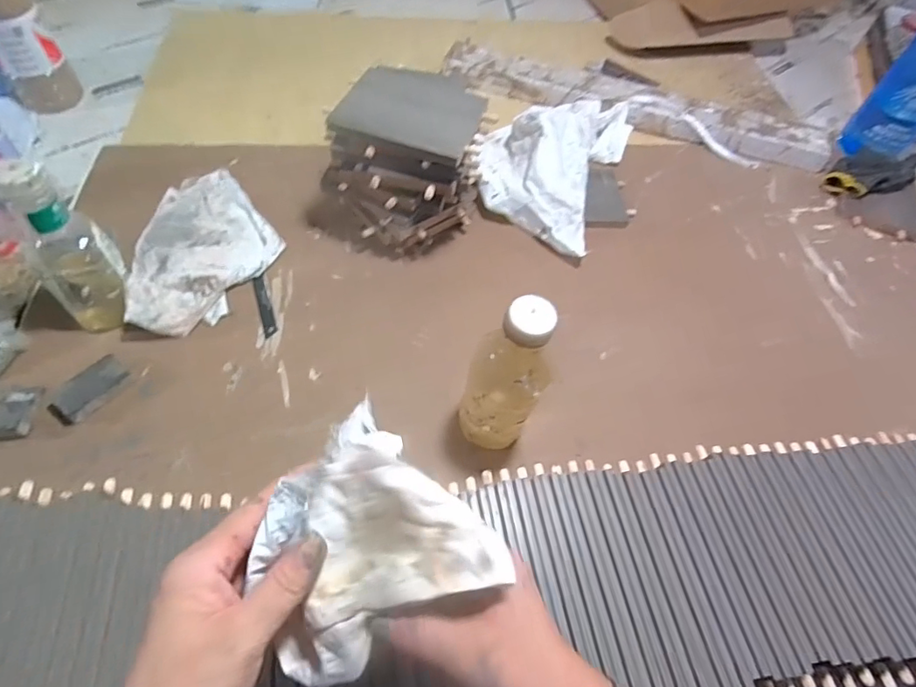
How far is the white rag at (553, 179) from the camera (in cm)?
77.4
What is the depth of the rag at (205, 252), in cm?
65.7
